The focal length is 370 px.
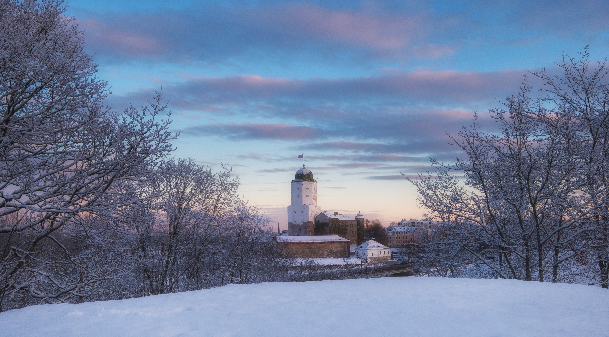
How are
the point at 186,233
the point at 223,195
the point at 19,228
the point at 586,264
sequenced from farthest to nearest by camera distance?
1. the point at 223,195
2. the point at 186,233
3. the point at 586,264
4. the point at 19,228

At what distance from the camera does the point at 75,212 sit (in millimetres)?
7711

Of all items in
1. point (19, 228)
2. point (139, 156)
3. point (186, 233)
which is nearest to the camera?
point (19, 228)

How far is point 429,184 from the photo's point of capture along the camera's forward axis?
11.0m

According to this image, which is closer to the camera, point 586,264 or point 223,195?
point 586,264

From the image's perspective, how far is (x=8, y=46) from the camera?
775 cm

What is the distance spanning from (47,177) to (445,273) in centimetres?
1317

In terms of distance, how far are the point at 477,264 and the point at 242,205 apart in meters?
16.6

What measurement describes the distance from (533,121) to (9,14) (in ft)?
43.2

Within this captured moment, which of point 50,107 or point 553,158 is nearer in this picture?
point 50,107

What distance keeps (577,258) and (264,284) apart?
1049 cm

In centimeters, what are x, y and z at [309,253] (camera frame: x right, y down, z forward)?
(105, 1634, 7050)

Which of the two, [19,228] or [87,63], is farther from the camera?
[87,63]

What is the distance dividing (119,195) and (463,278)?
804cm

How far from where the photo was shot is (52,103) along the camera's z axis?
25.6 ft

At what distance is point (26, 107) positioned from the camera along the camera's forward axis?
8.24 m

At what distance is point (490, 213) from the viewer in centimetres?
961

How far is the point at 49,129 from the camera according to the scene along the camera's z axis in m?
8.09

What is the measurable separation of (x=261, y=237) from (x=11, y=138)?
21.8 meters

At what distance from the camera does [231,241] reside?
25.4 m

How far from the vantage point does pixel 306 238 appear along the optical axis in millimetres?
74250

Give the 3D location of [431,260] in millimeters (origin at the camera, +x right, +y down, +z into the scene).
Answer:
(5121, 3696, 14781)

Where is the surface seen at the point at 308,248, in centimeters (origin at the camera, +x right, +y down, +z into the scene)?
(86, 1544, 7131)
